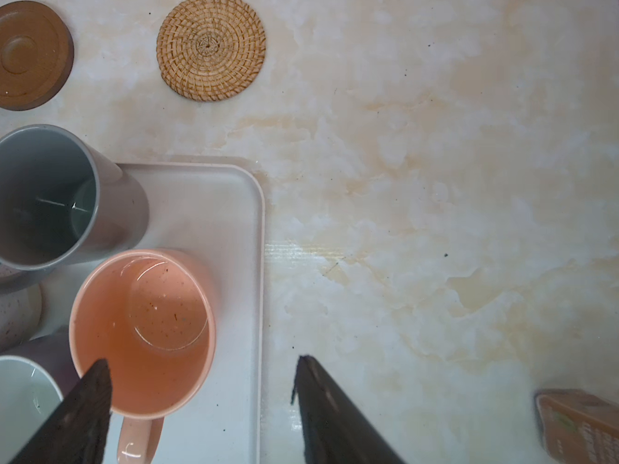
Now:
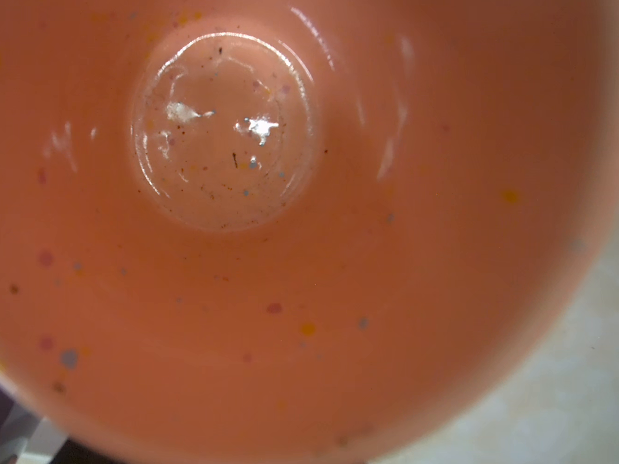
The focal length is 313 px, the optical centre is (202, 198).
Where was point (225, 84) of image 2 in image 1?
[168, 285]
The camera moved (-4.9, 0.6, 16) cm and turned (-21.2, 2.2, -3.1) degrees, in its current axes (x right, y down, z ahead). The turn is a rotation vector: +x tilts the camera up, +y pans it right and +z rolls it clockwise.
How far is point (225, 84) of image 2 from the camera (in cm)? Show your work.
Same point in image 1: (168, 285)
Lens distortion: small, but non-square pixels can throw off triangulation
Depth by eye ≈ 11.3 cm
